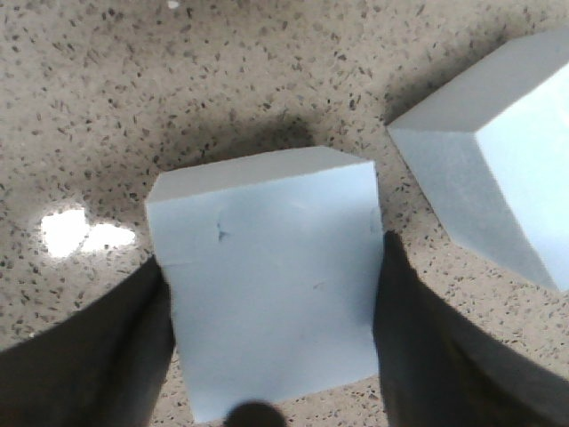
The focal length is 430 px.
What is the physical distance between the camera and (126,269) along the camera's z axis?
0.16 meters

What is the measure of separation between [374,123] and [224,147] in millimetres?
59

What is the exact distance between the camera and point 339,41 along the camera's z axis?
0.16m

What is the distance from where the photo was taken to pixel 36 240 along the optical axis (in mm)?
156

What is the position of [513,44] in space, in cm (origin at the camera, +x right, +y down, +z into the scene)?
(8.6, -5.6, 16.5)

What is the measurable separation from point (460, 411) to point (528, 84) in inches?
3.60

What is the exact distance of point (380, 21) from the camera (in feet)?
0.54

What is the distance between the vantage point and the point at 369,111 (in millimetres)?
169

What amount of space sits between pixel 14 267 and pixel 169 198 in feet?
0.30

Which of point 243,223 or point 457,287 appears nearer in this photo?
point 243,223

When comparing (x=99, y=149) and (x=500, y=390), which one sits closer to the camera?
(x=500, y=390)

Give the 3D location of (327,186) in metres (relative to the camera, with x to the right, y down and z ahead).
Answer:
(0.011, -0.002, 0.109)

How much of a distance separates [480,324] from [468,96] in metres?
0.11

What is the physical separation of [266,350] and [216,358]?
0.042 ft

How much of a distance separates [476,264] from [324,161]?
106 millimetres

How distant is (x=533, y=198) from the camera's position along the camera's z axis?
0.12 m

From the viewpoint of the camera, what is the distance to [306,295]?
0.372 ft

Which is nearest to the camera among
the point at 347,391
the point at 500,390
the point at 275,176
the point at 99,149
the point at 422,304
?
the point at 500,390

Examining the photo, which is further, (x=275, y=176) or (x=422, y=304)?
(x=275, y=176)

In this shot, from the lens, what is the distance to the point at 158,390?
4.08 inches

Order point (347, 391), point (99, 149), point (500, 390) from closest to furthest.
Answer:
point (500, 390)
point (99, 149)
point (347, 391)

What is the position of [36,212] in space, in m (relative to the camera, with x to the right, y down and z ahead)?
(-0.087, 0.006, 0.154)

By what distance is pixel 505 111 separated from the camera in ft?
0.38
